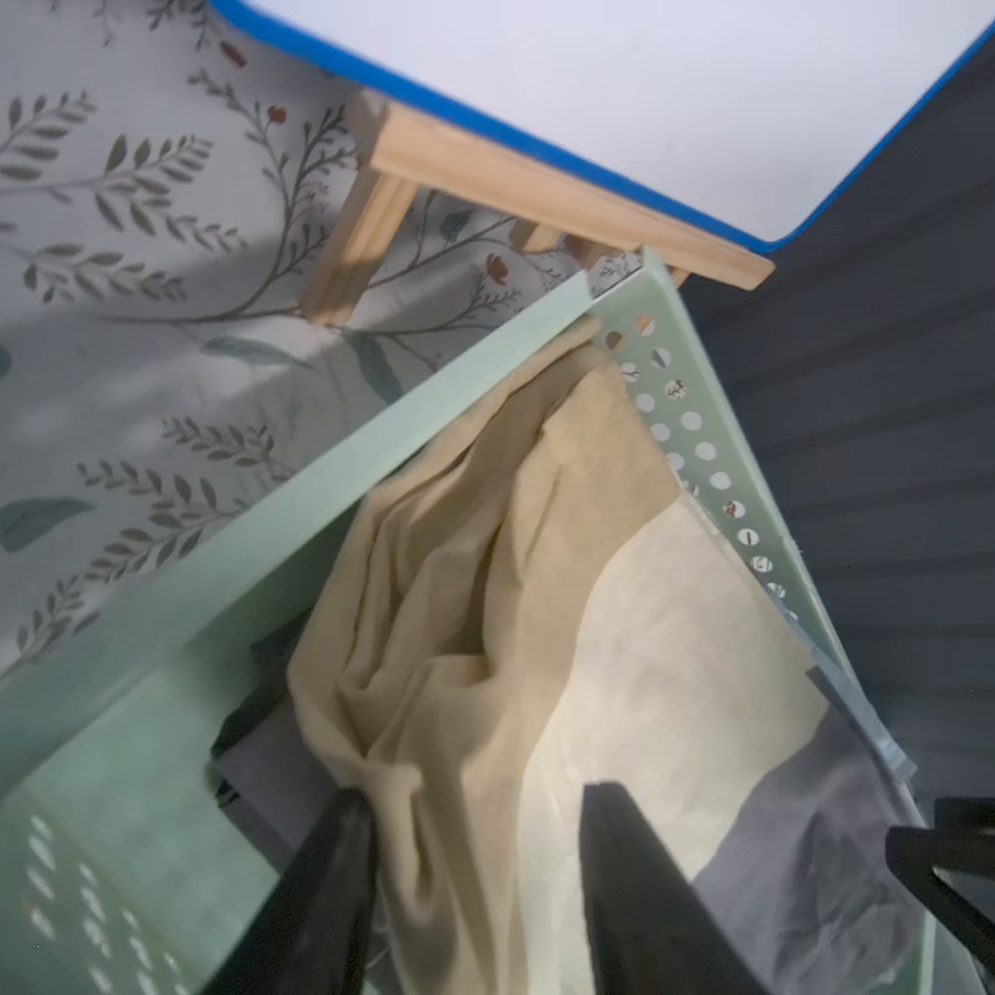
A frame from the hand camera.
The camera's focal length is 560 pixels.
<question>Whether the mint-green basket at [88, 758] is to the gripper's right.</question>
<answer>no</answer>
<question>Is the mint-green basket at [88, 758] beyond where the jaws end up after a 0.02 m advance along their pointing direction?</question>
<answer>yes</answer>
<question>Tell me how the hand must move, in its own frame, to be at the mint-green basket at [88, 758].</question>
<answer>left by 0.100 m, then down by 0.035 m, then forward by 0.038 m</answer>
